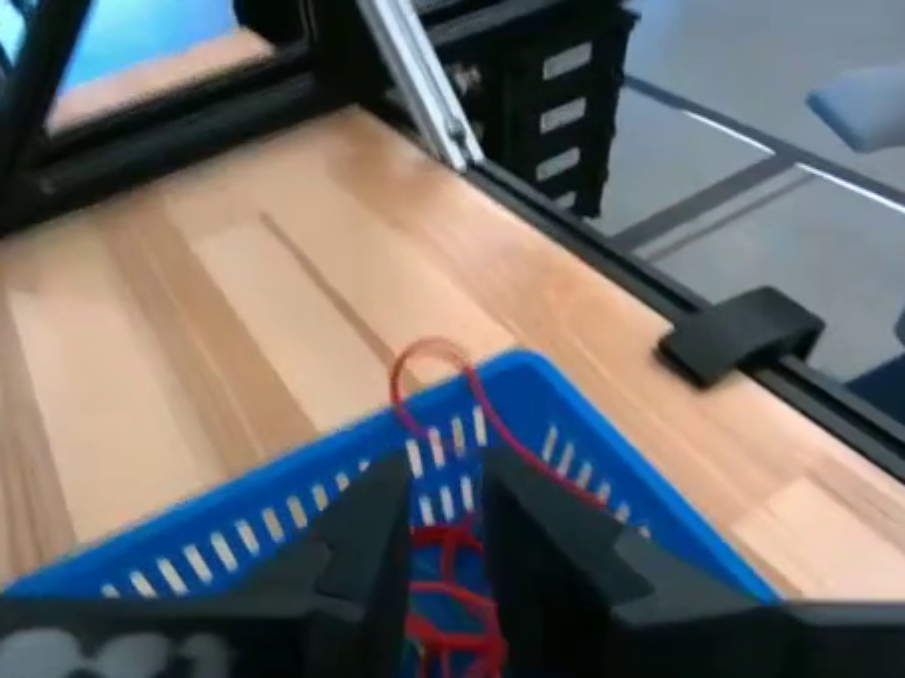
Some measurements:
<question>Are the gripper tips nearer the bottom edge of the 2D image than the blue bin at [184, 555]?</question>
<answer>No.</answer>
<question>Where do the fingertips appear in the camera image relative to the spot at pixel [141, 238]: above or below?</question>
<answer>The fingertips appear below the spot at pixel [141, 238] in the camera image.</answer>
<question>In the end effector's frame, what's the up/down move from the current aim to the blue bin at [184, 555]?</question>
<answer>1.8 inches down relative to the gripper axis.</answer>
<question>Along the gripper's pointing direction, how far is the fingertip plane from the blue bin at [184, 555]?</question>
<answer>Roughly 1.7 inches.</answer>
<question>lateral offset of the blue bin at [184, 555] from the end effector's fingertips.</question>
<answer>2.5 inches left, more or less.</answer>
